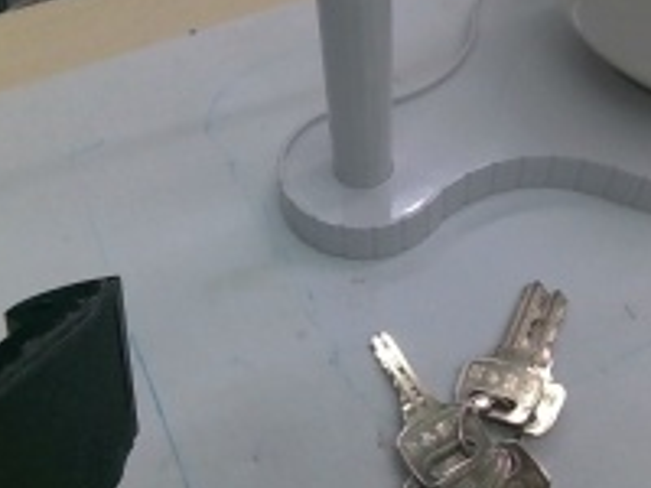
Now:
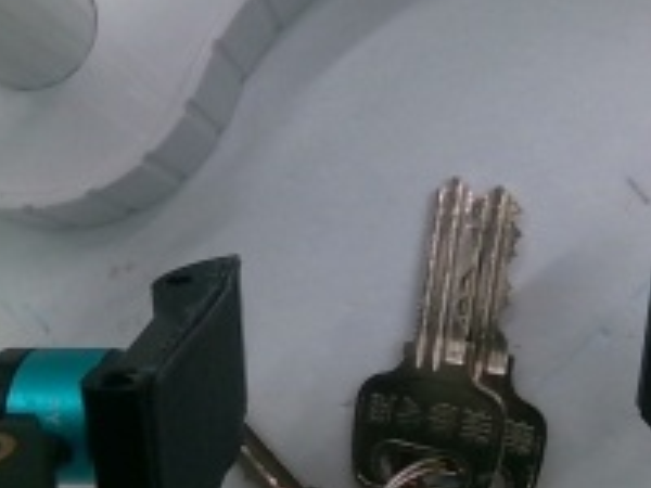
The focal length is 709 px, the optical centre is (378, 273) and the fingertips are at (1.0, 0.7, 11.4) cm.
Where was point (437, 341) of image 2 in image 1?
[516, 342]
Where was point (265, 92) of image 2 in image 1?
[452, 225]
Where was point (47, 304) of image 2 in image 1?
[315, 286]
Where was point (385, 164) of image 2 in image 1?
[503, 268]
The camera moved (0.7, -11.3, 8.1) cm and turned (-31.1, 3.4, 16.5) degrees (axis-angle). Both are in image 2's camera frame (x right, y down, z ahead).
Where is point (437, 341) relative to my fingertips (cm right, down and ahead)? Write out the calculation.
Same point in image 1: (516, 342)
Lens distortion: small
Without the rotation = (516, 342) rotated by (31.1, -3.4, -16.5) degrees = (441, -102)
Shift in y = -102 - 341 = -443 px
Pixels from centre = -102 - 273 = -375 px
Depth = (focal length * move down - pixels from centre * move ahead) / shift = (709 * (-11.3) - (-375) * 8.1) / (-443) = (-8011.7 - (-3037.5)) / (-443) = -4974.2 / (-443) = 11.2 cm
Right of the camera = (x - centre x) * depth / focal length = (437 - 378) * 11.2 / 709 = 0.9 cm
Down from the camera = (y - centre y) * depth / focal length = (341 - 273) * 11.2 / 709 = 1.1 cm
Offset = (right, down, depth) - fingertips = (0.9, 1.1, 11.2) - (1.0, 0.7, 11.4) = (-0.1, 0.4, -0.2) cm
Between the fingers? yes
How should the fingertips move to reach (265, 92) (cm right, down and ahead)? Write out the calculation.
Same point in image 1: (452, 225)
Lens distortion: small
Without the rotation = (452, 225) rotated by (31.1, -3.4, -16.5) degrees = (336, -234)
Shift in y = -234 - 92 = -326 px
Pixels from centre = -234 - 273 = -507 px
Depth = (focal length * move down - pixels from centre * move ahead) / shift = (709 * (-11.3) - (-507) * 8.1) / (-326) = (-8011.7 - (-4106.7)) / (-326) = -3905 / (-326) = 12.0 cm
Right of the camera = (x - centre x) * depth / focal length = (265 - 378) * 12.0 / 709 = -1.9 cm
Down from the camera = (y - centre y) * depth / focal length = (92 - 273) * 12.0 / 709 = -3.1 cm
Offset = (right, down, depth) - fingertips = (-1.9, -3.1, 12.0) - (1.0, 0.7, 11.4) = (-2.9, -3.8, 0.6) cm
Between the fingers? no
